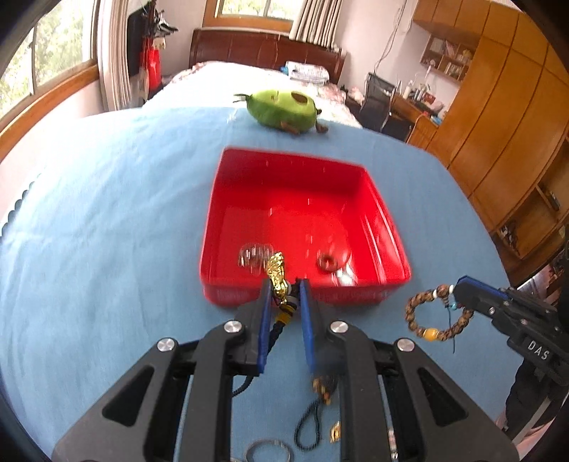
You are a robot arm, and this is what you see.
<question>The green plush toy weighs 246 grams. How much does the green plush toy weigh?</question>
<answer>The green plush toy weighs 246 grams.</answer>
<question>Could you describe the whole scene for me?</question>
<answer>Black grippers reach over a blue surface where a red open box holds a couple of small items. A beaded bracelet hangs from the gripper on the right, and more cords and trinkets lie nearby. Behind it all is a bedroom with a bed, windows and wooden cabinets.</answer>
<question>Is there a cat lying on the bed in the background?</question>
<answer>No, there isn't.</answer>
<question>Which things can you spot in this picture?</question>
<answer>I can see an open box, a green plush toy, a beaded bracelet, some cords and small trinkets, a bed, wooden cabinets and black gripper parts.</answer>
<question>Estimate the camera's range to the point at pixel x=281, y=108. In centimeters, please. Round it.</question>
<answer>44 cm</answer>
